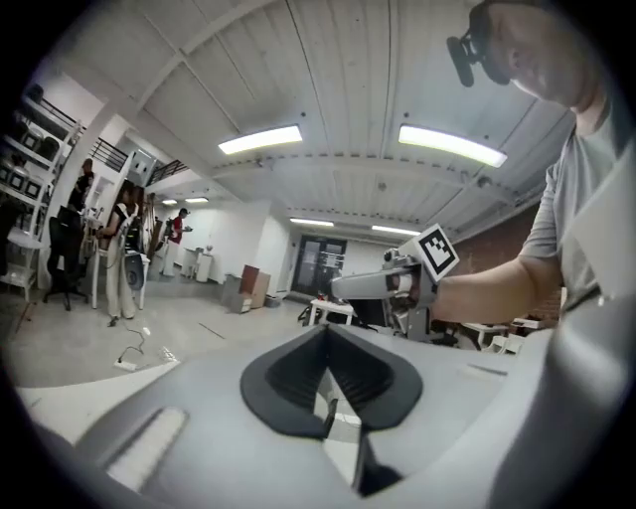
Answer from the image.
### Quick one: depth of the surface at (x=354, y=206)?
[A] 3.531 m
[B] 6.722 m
[A] 3.531 m

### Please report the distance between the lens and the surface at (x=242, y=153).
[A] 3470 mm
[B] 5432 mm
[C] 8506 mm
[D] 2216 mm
[D] 2216 mm

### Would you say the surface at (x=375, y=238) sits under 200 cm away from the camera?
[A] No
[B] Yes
[A] No

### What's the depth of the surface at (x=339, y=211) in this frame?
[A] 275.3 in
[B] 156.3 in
[B] 156.3 in

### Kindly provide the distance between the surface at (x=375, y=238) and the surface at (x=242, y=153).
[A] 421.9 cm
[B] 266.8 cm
[A] 421.9 cm

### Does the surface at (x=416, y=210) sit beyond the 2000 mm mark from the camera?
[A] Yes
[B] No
[A] Yes

